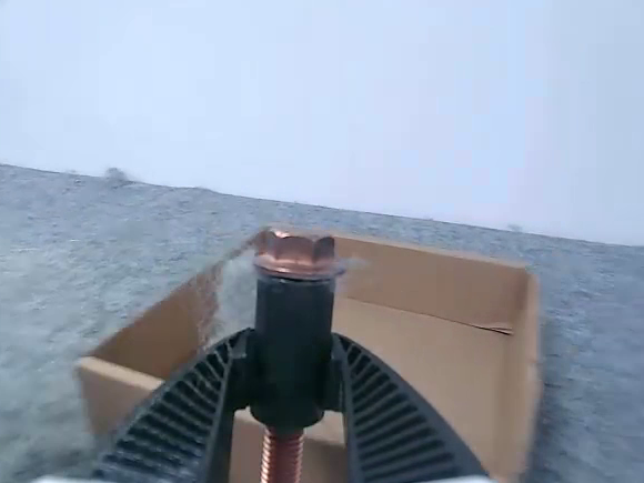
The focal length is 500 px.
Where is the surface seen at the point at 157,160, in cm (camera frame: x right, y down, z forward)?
(-16.5, -8.1, 50.3)

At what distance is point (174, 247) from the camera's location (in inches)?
14.90

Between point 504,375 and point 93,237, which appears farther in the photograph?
point 93,237

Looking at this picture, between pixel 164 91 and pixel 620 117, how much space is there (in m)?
0.382

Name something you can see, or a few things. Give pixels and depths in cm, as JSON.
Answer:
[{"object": "copper bolt", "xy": [294, 251], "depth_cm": 10.8}, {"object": "black sleeve", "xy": [290, 338], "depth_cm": 11.0}, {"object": "box", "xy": [446, 281], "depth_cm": 28.3}]

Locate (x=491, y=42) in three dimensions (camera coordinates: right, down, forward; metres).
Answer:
(0.124, -0.145, 0.366)

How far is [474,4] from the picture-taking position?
1.180ft

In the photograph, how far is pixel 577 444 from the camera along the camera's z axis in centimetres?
20.4

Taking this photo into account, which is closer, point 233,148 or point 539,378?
point 539,378

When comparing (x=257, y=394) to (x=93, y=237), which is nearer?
(x=257, y=394)

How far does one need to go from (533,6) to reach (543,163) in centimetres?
11.3

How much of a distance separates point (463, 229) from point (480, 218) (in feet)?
0.062

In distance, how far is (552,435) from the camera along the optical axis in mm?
208

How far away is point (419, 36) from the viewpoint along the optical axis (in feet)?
1.245

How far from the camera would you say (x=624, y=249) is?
0.380 metres

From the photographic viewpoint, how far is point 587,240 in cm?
39.5

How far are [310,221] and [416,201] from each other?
0.093 meters

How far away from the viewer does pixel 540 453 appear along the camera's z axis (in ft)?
0.655
